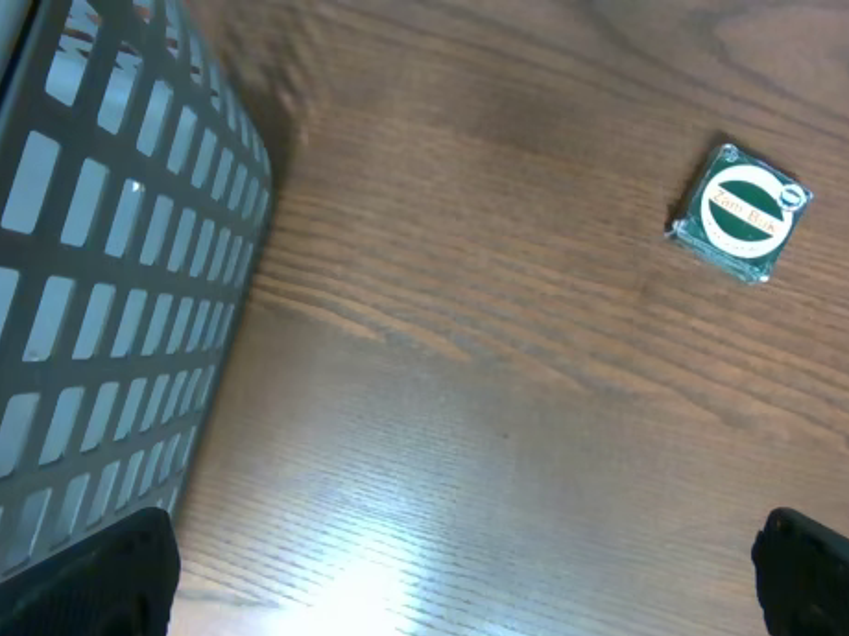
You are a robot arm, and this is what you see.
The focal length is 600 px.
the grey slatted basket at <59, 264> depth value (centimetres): 17.7
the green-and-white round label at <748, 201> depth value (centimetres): 35.8
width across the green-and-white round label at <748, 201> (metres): 0.056
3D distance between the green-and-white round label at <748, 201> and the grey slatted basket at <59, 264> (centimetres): 34.8
